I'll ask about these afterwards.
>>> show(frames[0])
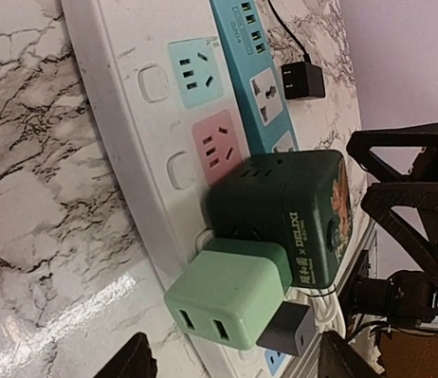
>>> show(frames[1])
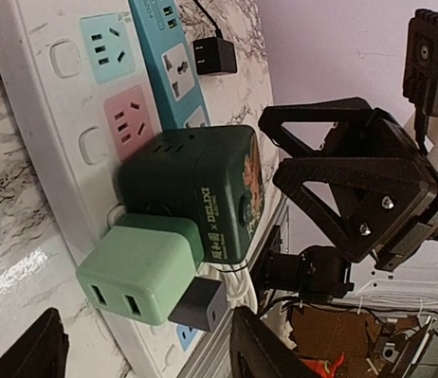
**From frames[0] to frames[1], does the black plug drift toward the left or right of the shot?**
left

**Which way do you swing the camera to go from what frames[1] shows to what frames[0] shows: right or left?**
left

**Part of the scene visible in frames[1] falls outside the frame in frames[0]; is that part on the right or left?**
right

